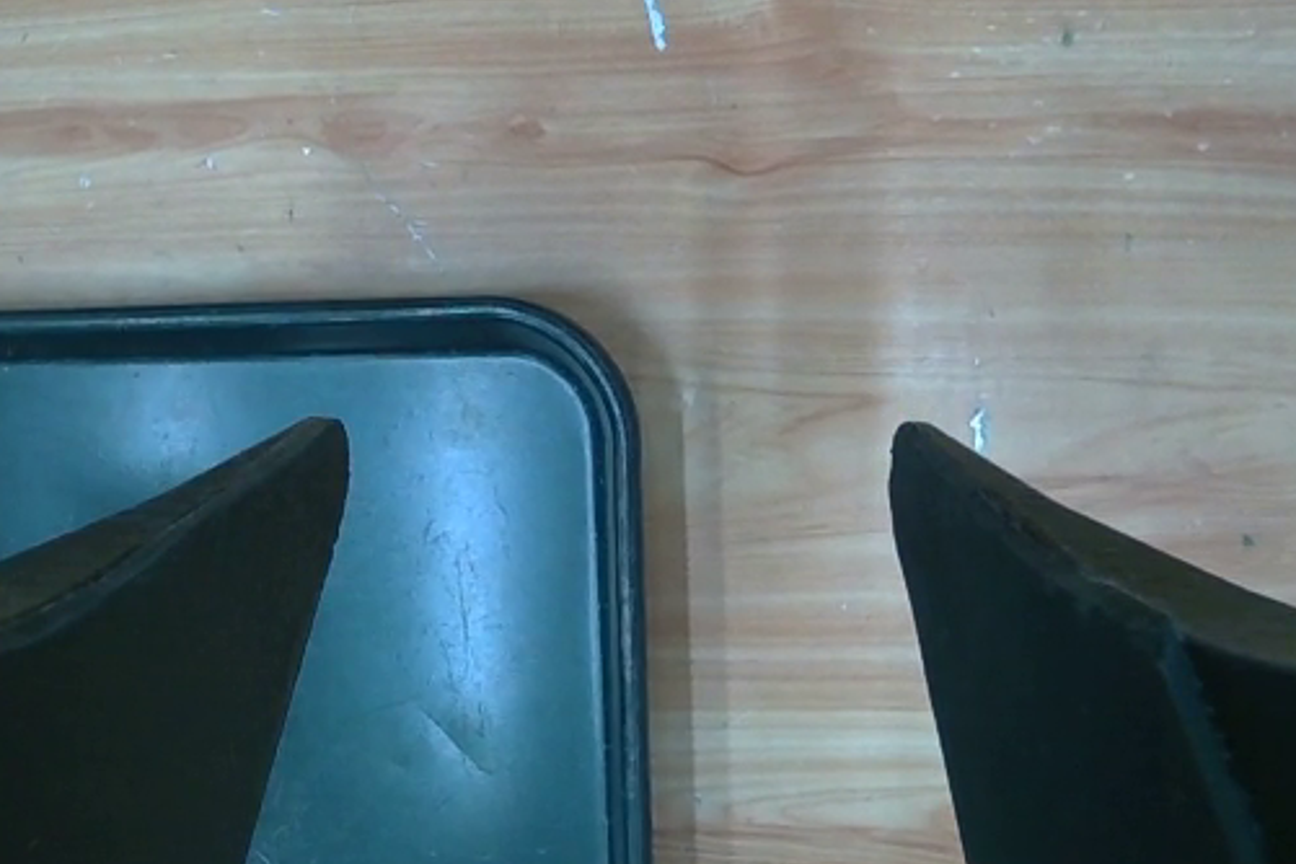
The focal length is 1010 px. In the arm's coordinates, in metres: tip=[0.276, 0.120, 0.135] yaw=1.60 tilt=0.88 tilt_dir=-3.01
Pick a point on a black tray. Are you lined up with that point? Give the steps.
Black tray: at (461, 769)
Where the gripper would land if it went straight down: (690, 393)
Error right in the picture: about -0.064 m
Error up in the picture: about -0.105 m
Picture right, in the arm's axes = (cos(yaw), sin(yaw)) = (cos(1.60), sin(1.60)) = (-0.029, 1.000)
Picture up, in the arm's axes = (-sin(yaw), cos(yaw)) = (-1.000, -0.029)
Move = error right * picture right + error up * picture up = -0.064 * (-0.029, 1.000) + (-0.105) * (-1.000, -0.029) = (0.107, -0.061) m
Goal = tip + move = (0.276, 0.120) + (0.107, -0.061) = (0.383, 0.059) m
Distance to move = sqrt(0.107^2 + (-0.061)^2) = 0.123 m
Lined up (within 0.02 m)? 0.123 >= 0.02, so no
